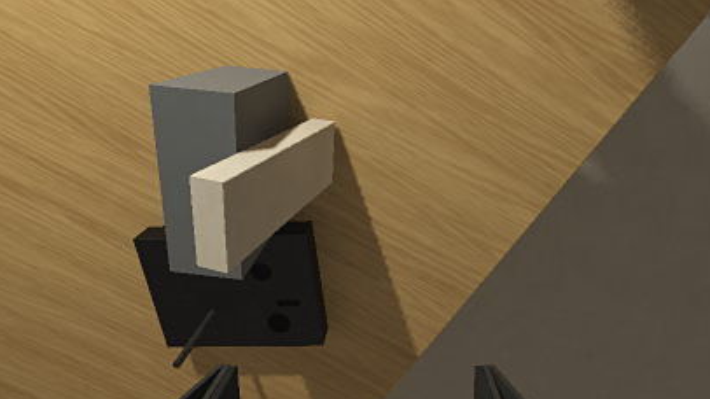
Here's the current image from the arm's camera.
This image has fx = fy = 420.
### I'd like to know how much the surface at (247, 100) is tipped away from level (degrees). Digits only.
90

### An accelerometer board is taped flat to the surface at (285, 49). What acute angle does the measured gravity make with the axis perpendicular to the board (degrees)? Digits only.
0

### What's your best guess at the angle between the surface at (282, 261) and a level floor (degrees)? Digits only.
0

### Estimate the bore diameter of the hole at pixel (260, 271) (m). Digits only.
0.02

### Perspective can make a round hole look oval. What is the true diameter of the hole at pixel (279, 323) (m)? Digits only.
0.02

